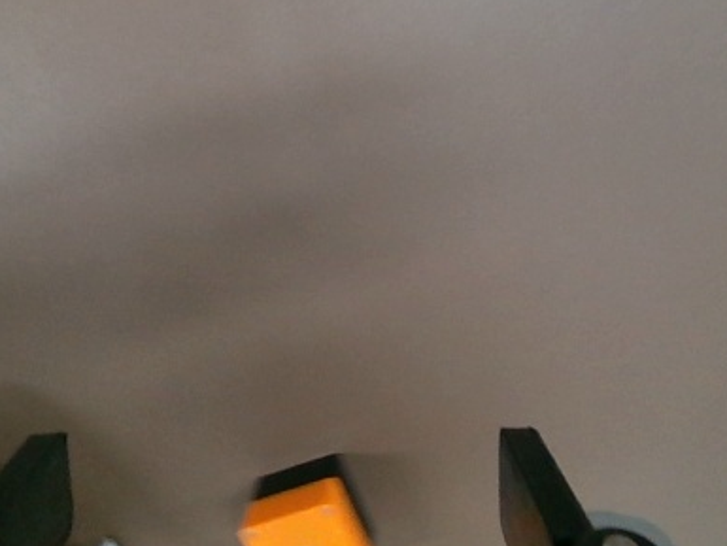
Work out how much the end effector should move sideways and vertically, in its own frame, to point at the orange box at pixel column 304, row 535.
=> 6 millimetres to the left, then 238 millimetres down
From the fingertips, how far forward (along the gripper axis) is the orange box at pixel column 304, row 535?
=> 331 millimetres
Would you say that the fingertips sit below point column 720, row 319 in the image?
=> yes
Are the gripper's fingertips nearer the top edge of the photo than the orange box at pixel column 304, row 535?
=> yes
